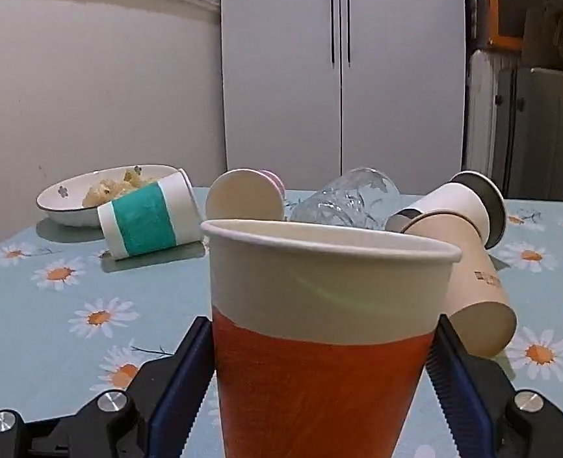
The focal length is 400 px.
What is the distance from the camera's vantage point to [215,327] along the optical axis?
0.345 feet

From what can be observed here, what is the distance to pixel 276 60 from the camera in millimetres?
1548

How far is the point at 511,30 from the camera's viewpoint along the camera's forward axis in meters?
1.049

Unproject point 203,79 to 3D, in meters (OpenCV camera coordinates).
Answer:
(-0.326, -0.601, 1.521)

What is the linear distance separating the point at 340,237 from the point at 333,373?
0.060 meters

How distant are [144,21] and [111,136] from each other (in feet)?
1.285

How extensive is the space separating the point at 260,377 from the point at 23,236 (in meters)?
0.471

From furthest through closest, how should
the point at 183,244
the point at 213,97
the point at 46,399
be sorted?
the point at 213,97 → the point at 183,244 → the point at 46,399

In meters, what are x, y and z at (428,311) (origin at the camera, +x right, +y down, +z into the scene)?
(0.036, 0.020, 0.092)

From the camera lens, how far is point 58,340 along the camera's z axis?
9.72 inches

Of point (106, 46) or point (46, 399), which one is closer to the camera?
point (46, 399)

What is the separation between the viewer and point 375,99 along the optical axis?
4.967ft

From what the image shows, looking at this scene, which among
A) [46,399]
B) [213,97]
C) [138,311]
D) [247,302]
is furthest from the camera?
[213,97]

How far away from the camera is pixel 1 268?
1.163 feet

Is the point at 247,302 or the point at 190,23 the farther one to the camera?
the point at 190,23

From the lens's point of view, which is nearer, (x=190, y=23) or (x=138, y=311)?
(x=138, y=311)

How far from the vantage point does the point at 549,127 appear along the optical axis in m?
0.933

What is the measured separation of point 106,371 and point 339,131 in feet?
4.921

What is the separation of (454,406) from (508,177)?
125.2cm

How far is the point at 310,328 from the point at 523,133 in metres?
1.181

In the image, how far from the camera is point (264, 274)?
0.087 metres

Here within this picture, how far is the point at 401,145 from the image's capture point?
5.097ft

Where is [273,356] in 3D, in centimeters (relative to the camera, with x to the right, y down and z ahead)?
(-0.2, 3.0, 9.0)
